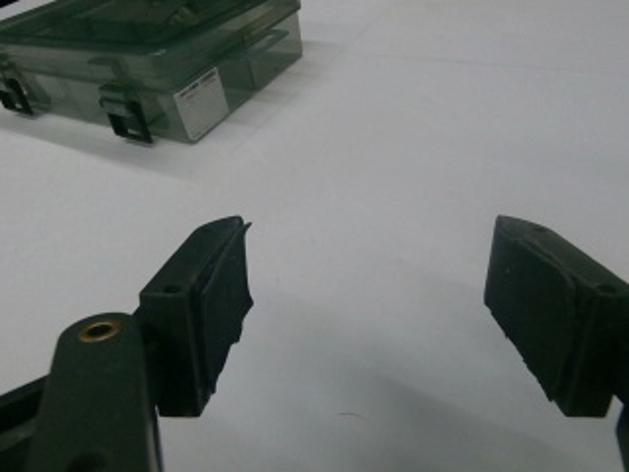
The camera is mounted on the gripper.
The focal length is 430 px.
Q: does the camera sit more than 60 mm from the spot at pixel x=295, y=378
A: Yes.
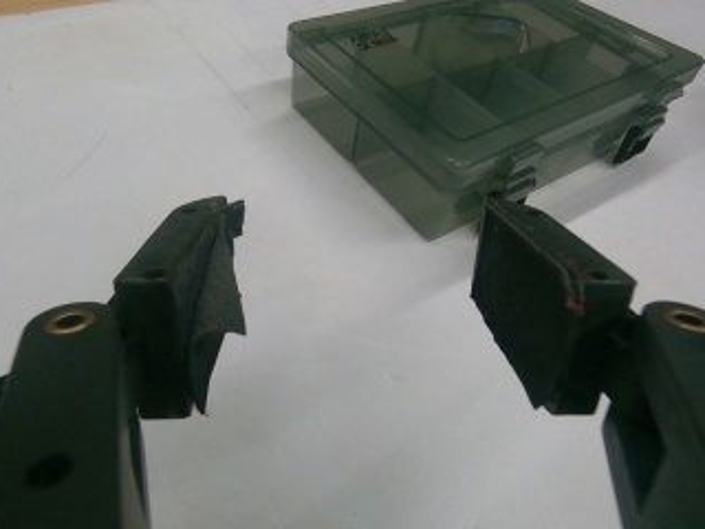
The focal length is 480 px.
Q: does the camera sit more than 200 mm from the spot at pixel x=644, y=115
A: Yes.
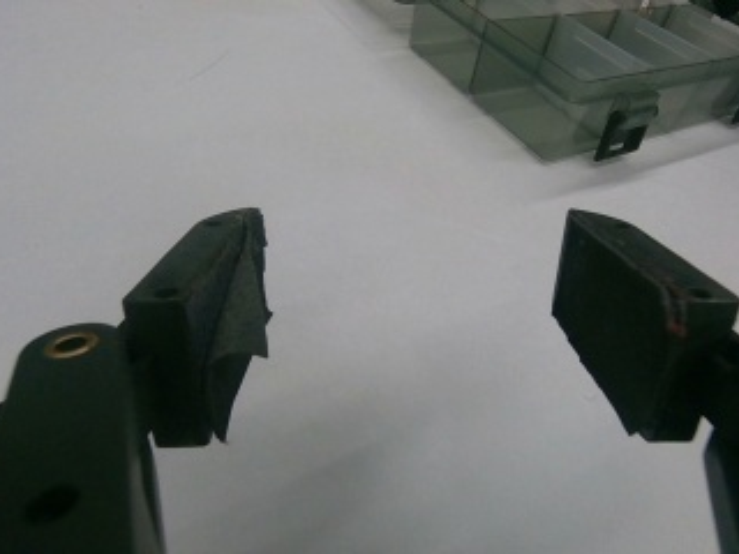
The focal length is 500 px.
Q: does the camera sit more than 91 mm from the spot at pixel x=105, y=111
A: Yes.
